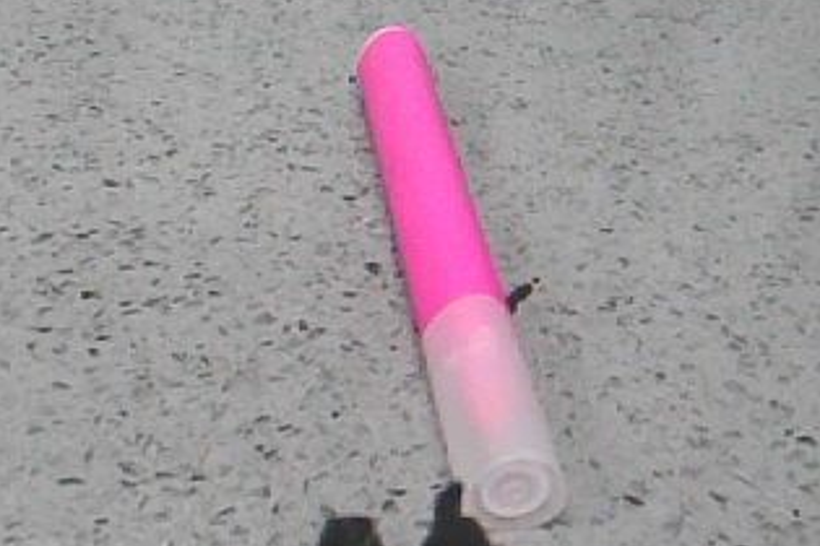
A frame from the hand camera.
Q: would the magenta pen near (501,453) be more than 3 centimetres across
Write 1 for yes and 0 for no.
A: 0
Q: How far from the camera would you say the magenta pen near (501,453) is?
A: 18.5 centimetres
